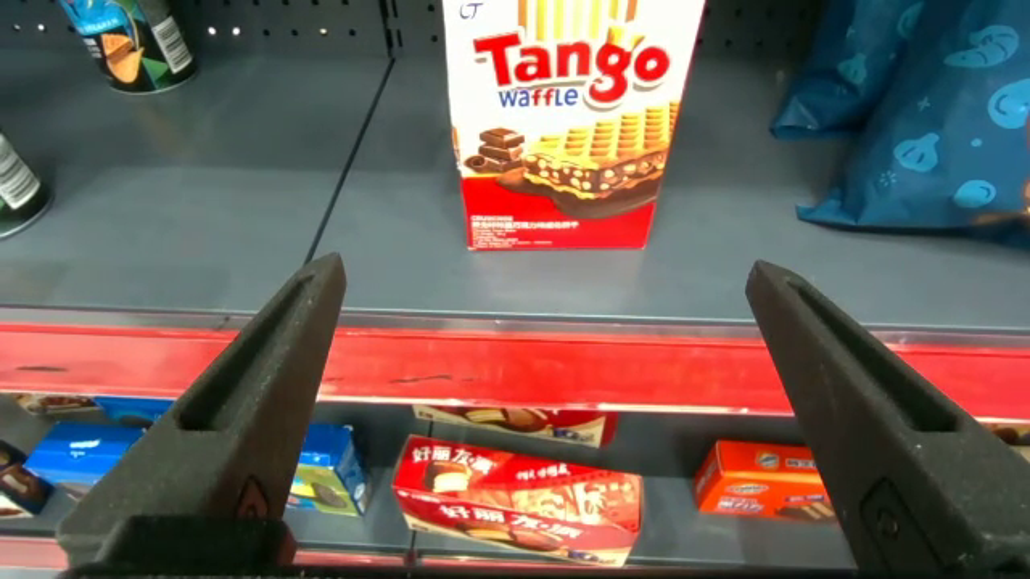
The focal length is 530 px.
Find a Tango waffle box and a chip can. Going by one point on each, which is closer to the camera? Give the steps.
Tango waffle box: pixel (567, 66), depth ≈ 21.4 cm
Chip can: pixel (131, 32), depth ≈ 37.5 cm
Comparison: 21.4 < 37.5
Closer to the camera: Tango waffle box
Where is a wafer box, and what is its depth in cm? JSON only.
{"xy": [757, 481], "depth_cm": 52.1}
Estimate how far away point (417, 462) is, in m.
0.512
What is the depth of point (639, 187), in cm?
25.5
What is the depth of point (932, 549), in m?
0.067
